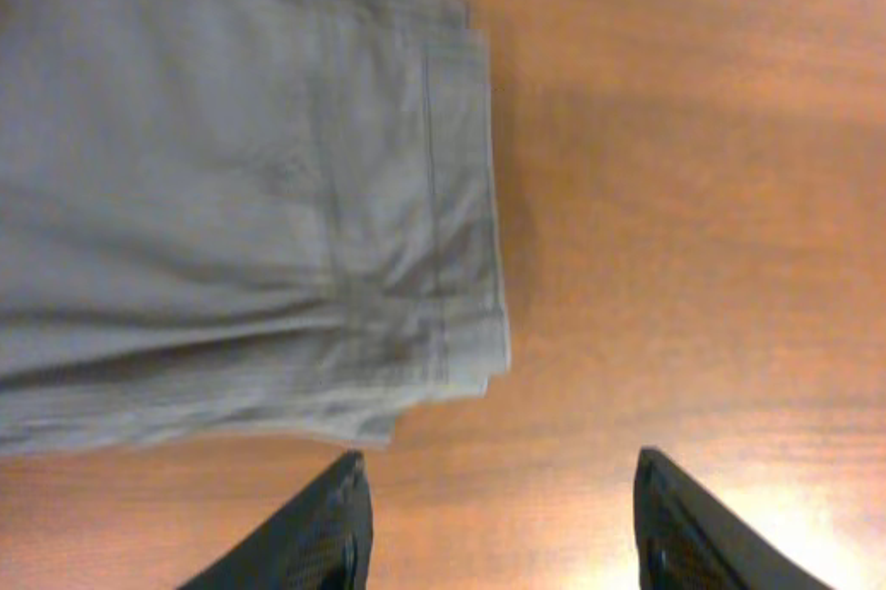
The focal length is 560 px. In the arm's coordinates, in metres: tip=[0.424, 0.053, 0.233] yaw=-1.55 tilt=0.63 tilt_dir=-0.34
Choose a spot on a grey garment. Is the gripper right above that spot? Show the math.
Grey garment: at (228, 238)
Going straight down, the gripper lands at: (405, 392)
Error right in the picture ~ -0.094 m
Error up in the picture ~ 0.079 m
Picture right, in the arm's axes = (cos(yaw), sin(yaw)) = (cos(-1.55), sin(-1.55)) = (0.021, -1.000)
Picture up, in the arm's axes = (-sin(yaw), cos(yaw)) = (1.000, 0.021)
Move = error right * picture right + error up * picture up = -0.094 * (0.021, -1.000) + 0.079 * (1.000, 0.021) = (0.077, 0.096) m
Target = tip + move = (0.424, 0.053) + (0.077, 0.096) = (0.501, 0.149) m
Length of the move = sqrt(0.077**2 + 0.096**2) = 0.123 m
Lined up (within 0.02 m)? 0.123 >= 0.02, so no
